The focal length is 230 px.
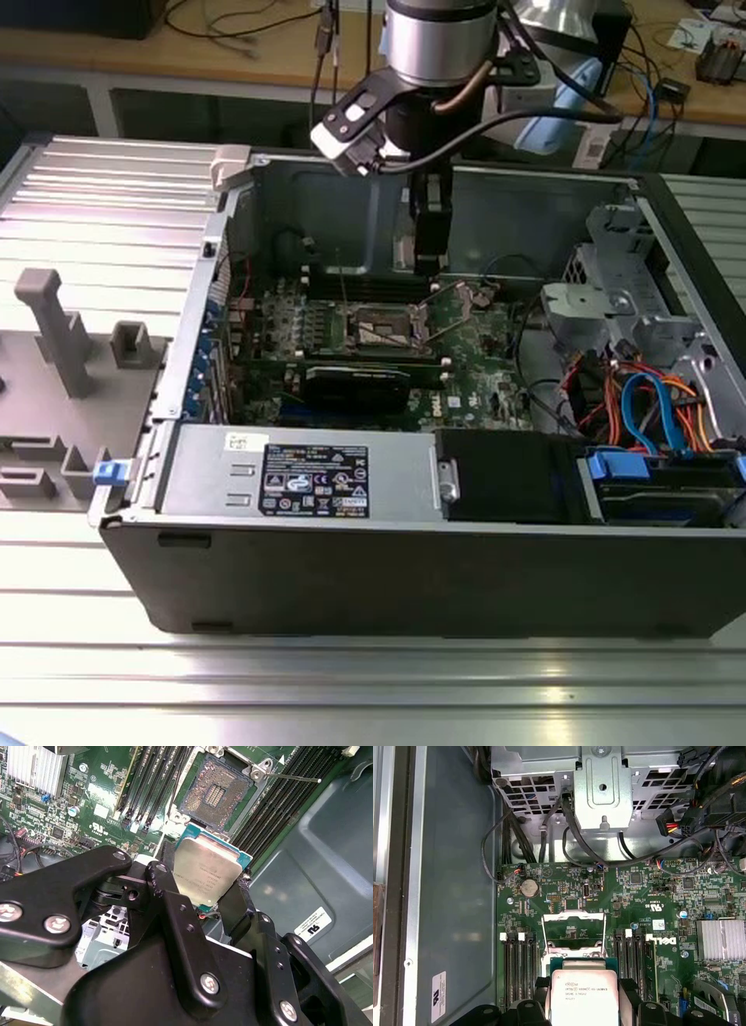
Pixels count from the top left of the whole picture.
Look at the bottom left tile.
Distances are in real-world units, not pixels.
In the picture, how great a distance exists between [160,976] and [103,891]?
0.168 feet

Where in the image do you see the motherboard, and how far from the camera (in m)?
[87, 798], 0.230 m

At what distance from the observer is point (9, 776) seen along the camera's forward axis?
21.7 cm

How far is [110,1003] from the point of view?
5.2 cm

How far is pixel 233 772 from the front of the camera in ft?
0.694

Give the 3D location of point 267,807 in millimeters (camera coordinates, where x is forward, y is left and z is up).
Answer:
(231, -83, 78)

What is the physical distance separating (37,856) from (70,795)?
0.089 metres

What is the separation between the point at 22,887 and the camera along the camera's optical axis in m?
0.064

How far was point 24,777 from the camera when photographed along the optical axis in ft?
0.694

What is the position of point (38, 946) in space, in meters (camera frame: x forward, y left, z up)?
(0.054, 0.035, -0.015)

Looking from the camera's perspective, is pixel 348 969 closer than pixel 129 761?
Yes

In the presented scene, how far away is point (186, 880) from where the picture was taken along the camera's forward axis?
0.149 meters

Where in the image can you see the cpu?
(207, 871)

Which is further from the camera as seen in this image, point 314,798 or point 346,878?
point 314,798

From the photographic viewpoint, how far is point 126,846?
0.260m

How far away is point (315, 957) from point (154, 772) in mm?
196

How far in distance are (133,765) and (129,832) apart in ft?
0.222

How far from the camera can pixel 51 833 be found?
0.252m

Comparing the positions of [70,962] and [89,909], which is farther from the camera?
[89,909]
